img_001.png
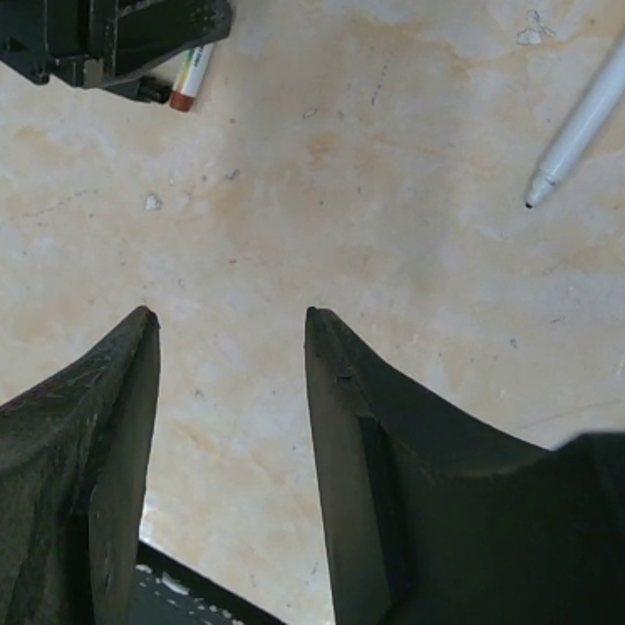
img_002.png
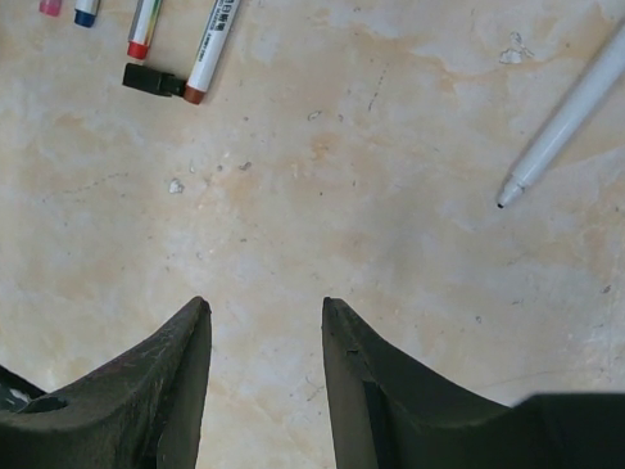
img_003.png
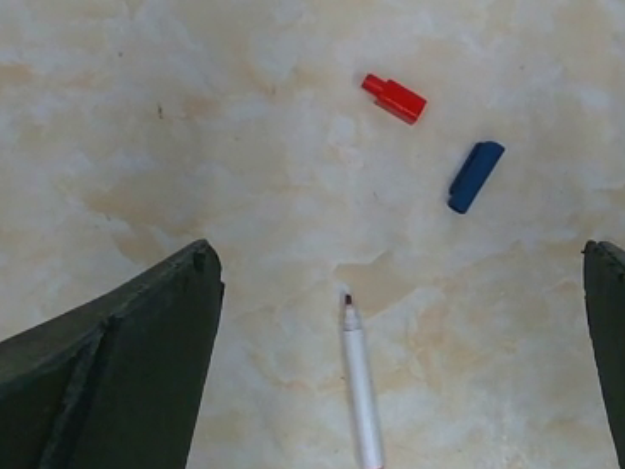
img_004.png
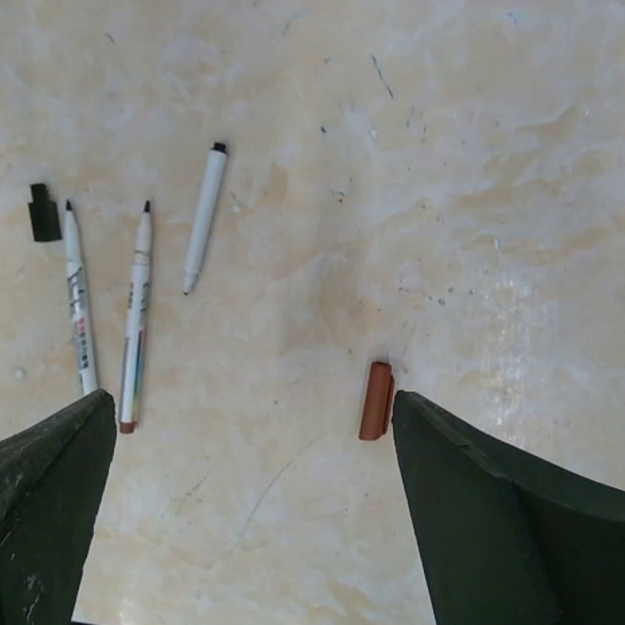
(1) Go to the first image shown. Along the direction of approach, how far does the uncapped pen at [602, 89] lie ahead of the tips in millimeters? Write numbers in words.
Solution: ninety-four millimetres
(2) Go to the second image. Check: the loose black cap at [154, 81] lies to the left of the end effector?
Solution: yes
